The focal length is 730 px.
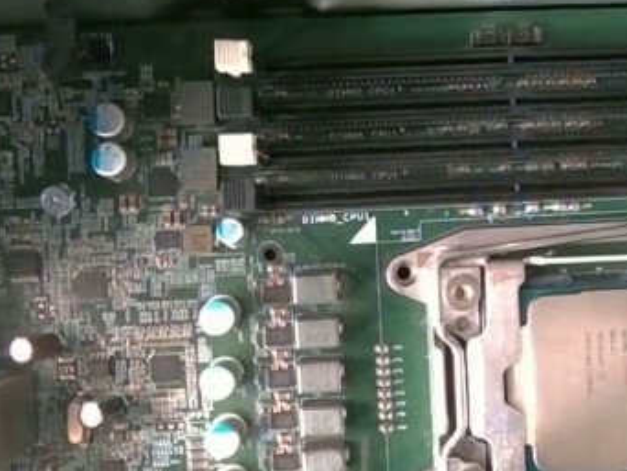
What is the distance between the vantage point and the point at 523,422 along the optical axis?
16.5 centimetres

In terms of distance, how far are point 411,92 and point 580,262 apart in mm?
58

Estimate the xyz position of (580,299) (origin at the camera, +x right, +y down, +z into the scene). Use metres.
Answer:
(0.062, 0.015, 0.164)

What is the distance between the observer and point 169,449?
0.179 m

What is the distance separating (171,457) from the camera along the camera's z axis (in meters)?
0.179

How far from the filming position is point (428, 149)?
0.172 m

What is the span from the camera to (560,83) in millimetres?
170

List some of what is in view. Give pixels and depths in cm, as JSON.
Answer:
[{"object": "cpu cover", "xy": [466, 382], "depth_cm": 16.9}]

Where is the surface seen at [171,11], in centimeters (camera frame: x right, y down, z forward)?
(-3.3, -5.3, 17.8)

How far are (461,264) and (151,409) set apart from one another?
0.270 feet

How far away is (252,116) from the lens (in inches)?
6.29

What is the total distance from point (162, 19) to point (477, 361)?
11.1 centimetres

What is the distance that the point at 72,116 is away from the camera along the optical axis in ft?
0.595

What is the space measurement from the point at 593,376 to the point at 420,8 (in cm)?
9.8

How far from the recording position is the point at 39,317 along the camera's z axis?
18.2 centimetres
